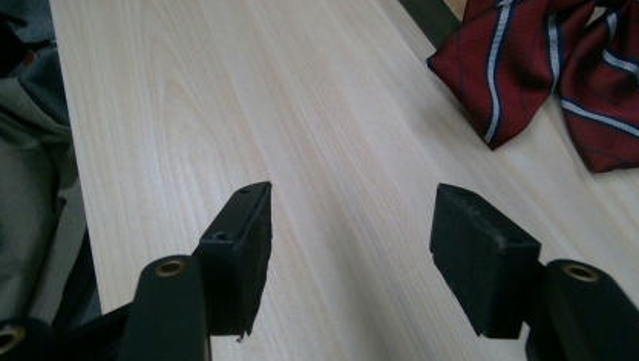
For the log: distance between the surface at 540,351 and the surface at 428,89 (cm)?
approx. 15.7 cm

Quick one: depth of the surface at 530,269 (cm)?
approx. 6.9 cm

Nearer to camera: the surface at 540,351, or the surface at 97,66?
the surface at 540,351

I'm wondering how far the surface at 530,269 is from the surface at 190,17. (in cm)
approx. 25.4 cm

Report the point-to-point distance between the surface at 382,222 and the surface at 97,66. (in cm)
approx. 22.0 cm

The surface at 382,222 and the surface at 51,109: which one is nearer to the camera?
the surface at 382,222

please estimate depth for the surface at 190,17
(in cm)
approx. 23.6 cm

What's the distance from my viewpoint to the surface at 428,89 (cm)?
approx. 19.4 cm

